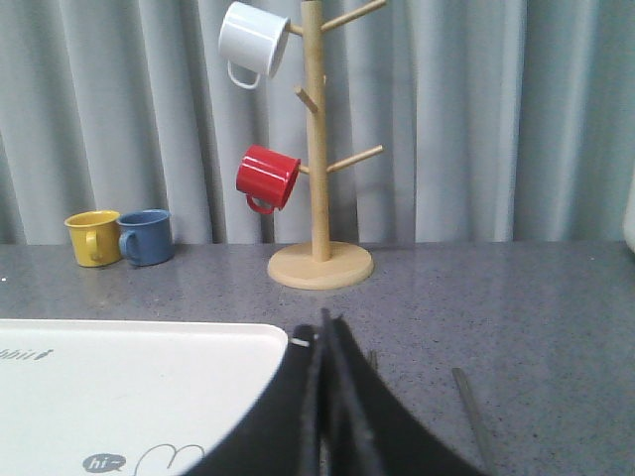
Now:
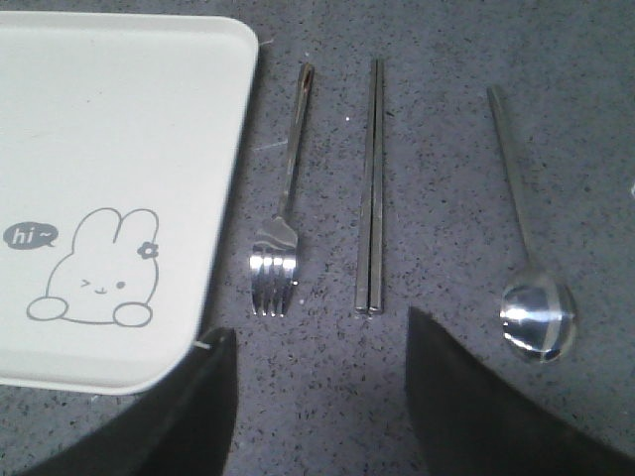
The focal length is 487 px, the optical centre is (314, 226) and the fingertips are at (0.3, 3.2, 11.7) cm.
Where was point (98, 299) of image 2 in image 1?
out of view
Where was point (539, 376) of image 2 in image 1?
out of view
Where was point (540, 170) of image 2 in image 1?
[497, 422]
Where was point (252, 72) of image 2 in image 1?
[282, 356]
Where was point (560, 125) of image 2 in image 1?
[508, 393]
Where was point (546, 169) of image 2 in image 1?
[501, 421]
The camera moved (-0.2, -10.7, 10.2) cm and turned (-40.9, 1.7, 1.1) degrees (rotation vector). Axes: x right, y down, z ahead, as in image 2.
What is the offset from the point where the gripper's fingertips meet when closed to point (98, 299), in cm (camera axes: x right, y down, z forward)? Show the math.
Same point in image 1: out of view, so can't triangulate
Depth ≈ 26.1 cm
Right of the camera ≈ -11.4 cm
Down from the camera ≈ 3.9 cm
From the fingertips = (right, down, depth) - fingertips = (-11.4, 3.9, 26.1) - (0.3, 3.2, 11.7) = (-11.7, 0.7, 14.4) cm
Would closing now pinch that exact spot? no
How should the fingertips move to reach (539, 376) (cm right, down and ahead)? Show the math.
Same point in image 1: out of view, so can't triangulate
Depth ≈ 23.3 cm
Right of the camera ≈ 10.6 cm
Down from the camera ≈ 7.1 cm
From the fingertips = (right, down, depth) - fingertips = (10.6, 7.1, 23.3) - (0.3, 3.2, 11.7) = (10.3, 3.9, 11.6) cm
Would closing now pinch that exact spot? no
